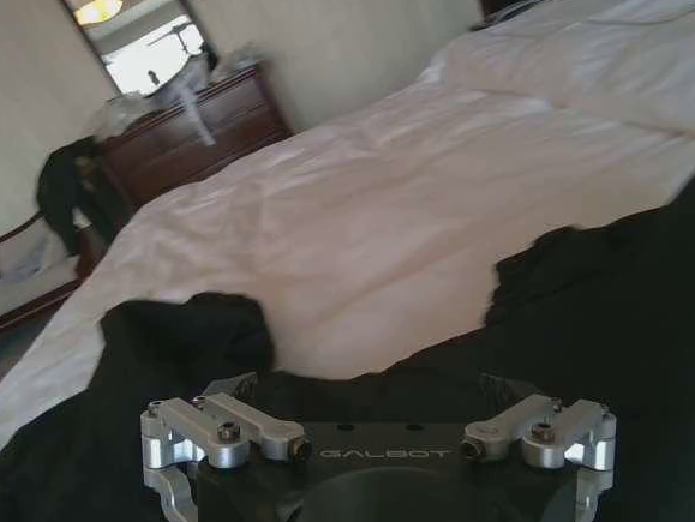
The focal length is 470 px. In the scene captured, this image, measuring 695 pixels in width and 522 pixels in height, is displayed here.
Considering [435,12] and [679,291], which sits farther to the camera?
[435,12]

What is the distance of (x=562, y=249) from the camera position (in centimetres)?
33.7

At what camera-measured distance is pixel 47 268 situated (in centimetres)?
284.7

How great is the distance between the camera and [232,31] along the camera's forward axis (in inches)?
124.96

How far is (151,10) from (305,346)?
3.278m

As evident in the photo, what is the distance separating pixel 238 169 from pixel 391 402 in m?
1.282

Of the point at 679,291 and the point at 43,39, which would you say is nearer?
the point at 679,291

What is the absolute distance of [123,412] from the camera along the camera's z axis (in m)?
0.323

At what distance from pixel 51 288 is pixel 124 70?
58.78 inches

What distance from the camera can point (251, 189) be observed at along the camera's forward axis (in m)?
1.189

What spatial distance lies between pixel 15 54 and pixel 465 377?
3.776 m

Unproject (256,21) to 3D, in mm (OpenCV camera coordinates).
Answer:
(-611, -1608, 3175)

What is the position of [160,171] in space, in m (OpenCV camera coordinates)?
(-1.188, -0.571, 2.990)

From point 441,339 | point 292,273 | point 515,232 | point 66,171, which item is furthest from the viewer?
point 66,171

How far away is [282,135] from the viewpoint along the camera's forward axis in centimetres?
301.1

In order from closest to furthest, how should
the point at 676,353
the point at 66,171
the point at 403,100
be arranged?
1. the point at 676,353
2. the point at 403,100
3. the point at 66,171

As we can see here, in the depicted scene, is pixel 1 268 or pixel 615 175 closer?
pixel 615 175

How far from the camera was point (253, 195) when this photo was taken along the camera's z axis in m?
1.106

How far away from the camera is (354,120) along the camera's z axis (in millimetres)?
1435

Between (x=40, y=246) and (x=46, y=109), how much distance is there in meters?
0.941

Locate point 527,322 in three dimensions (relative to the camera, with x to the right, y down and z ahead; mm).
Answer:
(118, 40, 308)

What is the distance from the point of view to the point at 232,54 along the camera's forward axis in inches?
113.59

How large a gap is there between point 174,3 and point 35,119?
123.3 cm
